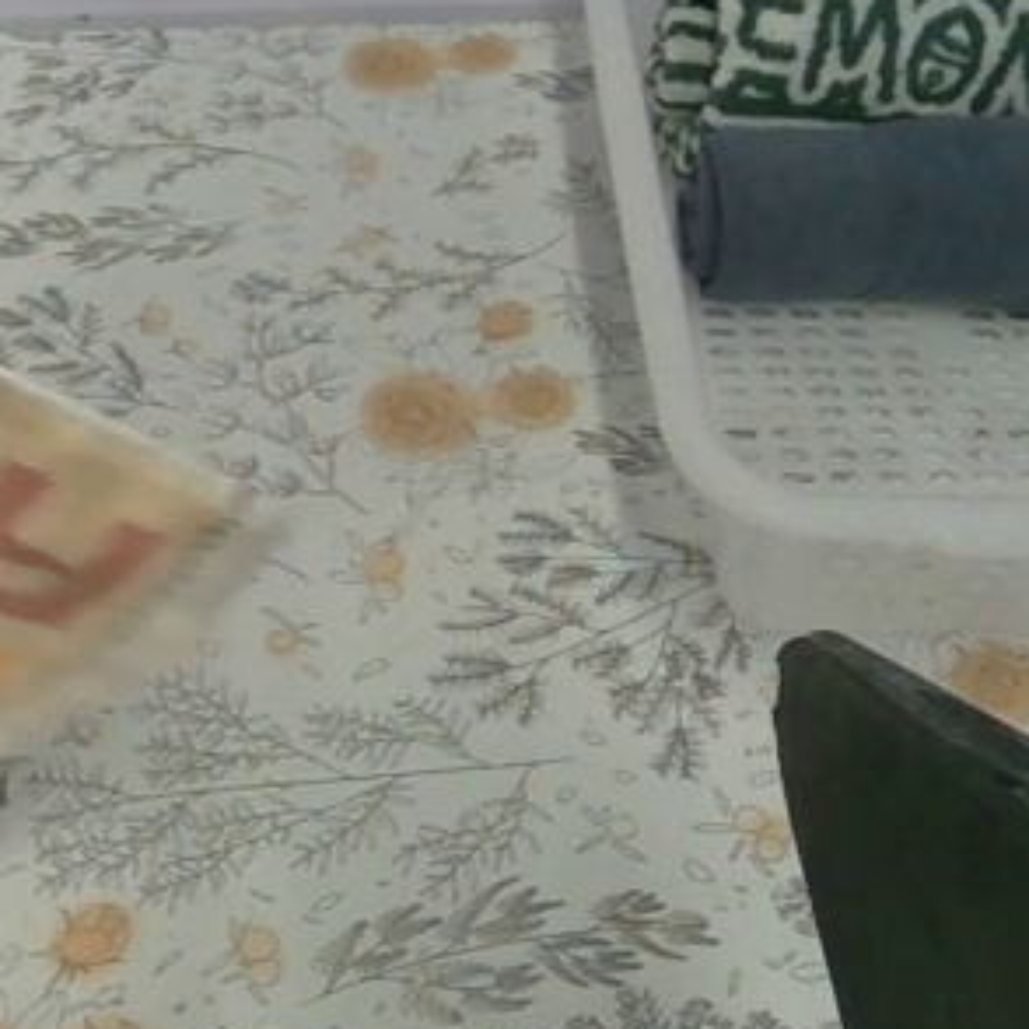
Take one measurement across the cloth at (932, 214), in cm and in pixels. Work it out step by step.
True size: about 6.0 cm
Edge pixels: (932, 120), (932, 299)
Size in the image = 299 - 120 = 179 px
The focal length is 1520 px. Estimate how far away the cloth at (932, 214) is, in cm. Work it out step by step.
Distance from the camera = focal length * true size / size in the image = 1520 * 6.0 / 179 = 50.9 cm
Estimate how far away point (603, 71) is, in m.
0.474
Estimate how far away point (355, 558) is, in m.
0.489
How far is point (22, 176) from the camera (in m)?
0.614
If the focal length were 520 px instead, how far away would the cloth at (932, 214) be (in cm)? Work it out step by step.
Distance from the camera = focal length * true size / size in the image = 520 * 6.0 / 179 = 17.4 cm
